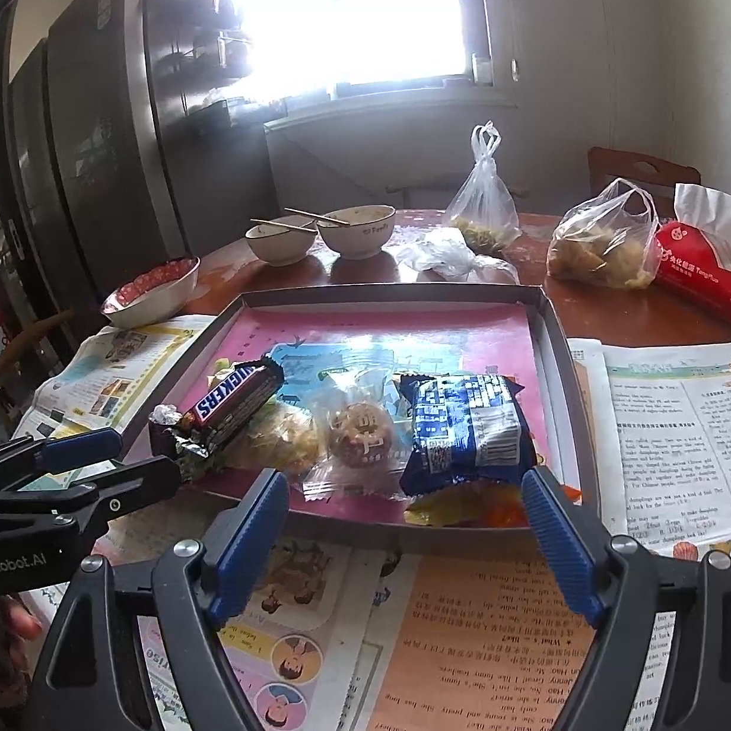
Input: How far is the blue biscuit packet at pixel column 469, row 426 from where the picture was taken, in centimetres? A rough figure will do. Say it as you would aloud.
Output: sixteen centimetres
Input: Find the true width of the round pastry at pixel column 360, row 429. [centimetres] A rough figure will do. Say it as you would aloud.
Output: three centimetres
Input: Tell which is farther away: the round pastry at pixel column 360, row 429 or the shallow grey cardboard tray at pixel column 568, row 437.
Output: the shallow grey cardboard tray
